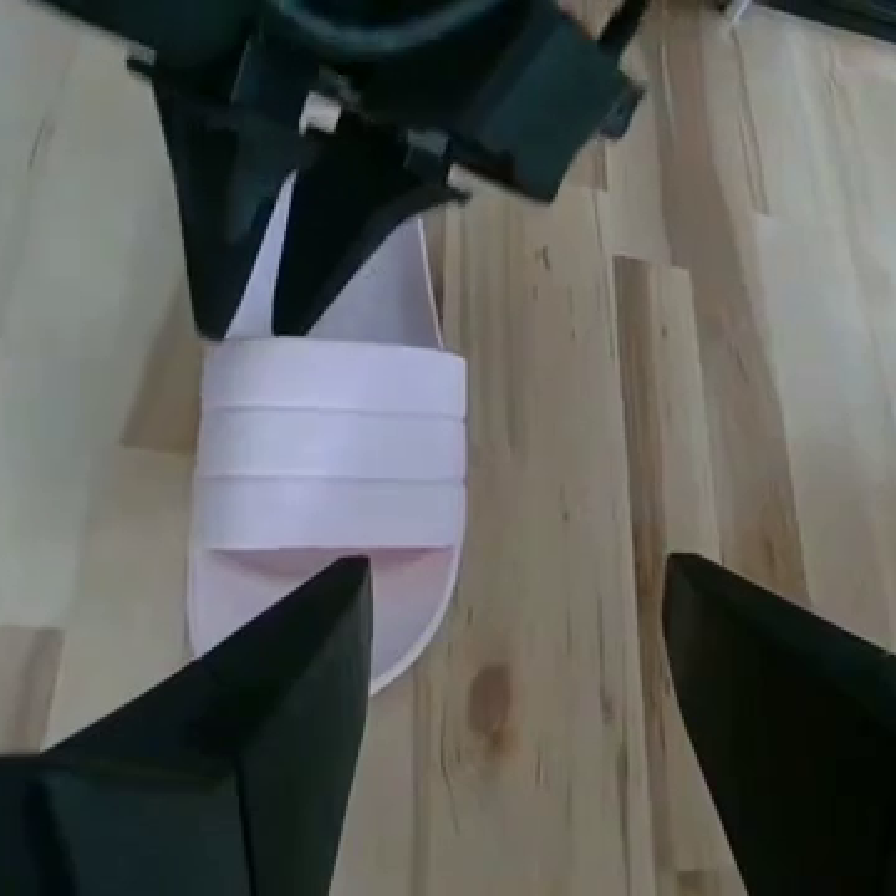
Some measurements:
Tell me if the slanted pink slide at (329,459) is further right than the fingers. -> nope
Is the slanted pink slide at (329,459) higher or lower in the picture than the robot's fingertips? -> higher
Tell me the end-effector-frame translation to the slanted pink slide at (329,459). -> 5.3 cm to the left; 4.3 cm down; 15.7 cm forward
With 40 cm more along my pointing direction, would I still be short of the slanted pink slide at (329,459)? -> nope
